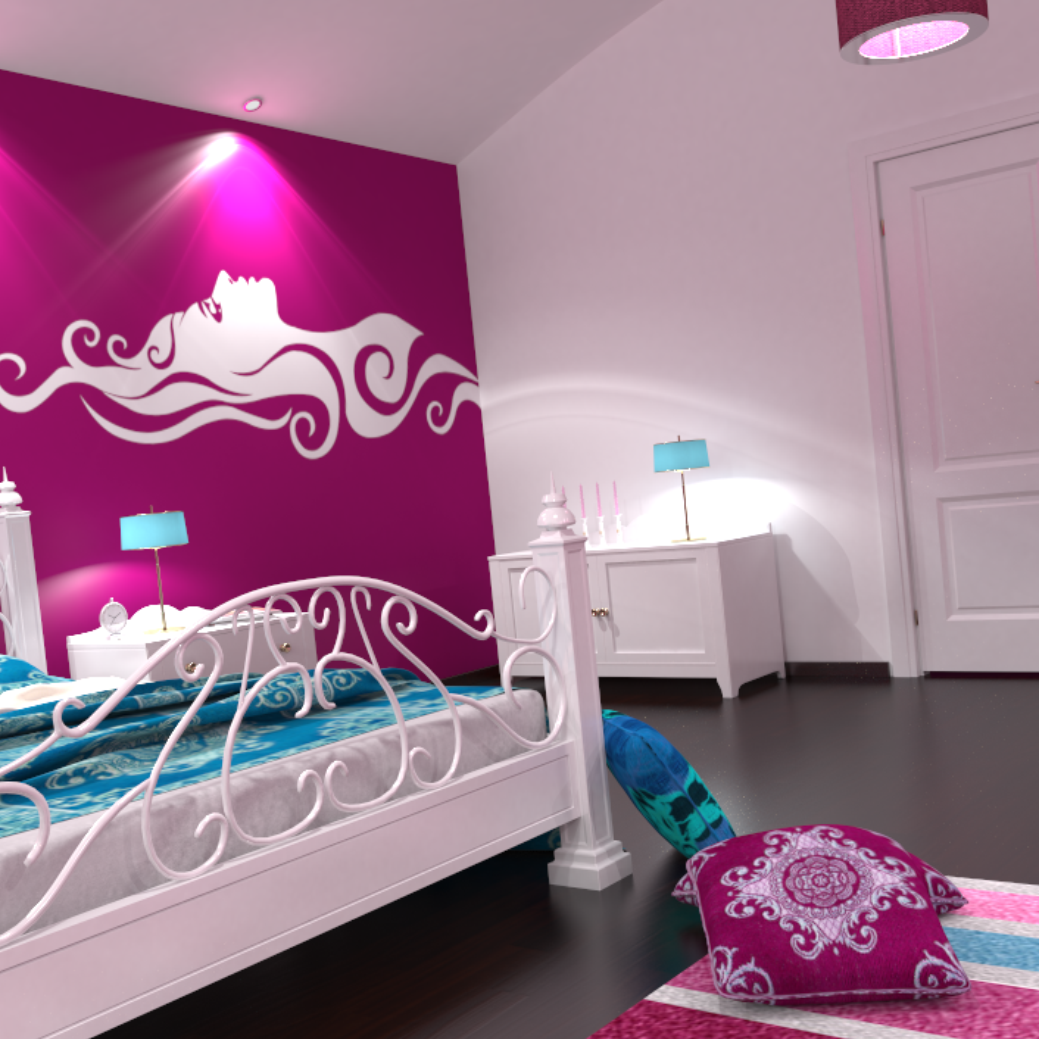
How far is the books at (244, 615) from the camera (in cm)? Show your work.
Edges: (214, 619), (285, 617)
Actual size ≈ 25.6 cm
Size in pixels = √((285 − 214)² + (619 − 617)²) = 71 px
Focal length ≈ 1310 px
Distance = focal length × actual size / size in pixels = 1310 × 25.6 / 71 = 472.3 cm
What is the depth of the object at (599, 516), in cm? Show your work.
Edges: (596, 483), (603, 545)
Actual size ≈ 27.3 cm
Size in pixels = √((603 − 596)² + (545 − 483)²) = 62 px
Distance = focal length × actual size / size in pixels = 1310 × 27.3 / 62 = 576.8 cm
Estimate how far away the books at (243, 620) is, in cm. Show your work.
Edges: (211, 626), (280, 616)
Actual size ≈ 25.4 cm
Size in pixels = √((280 − 211)² + (626 − 616)²) = 70 px
Distance = focal length × actual size / size in pixels = 1310 × 25.4 / 70 = 475.3 cm
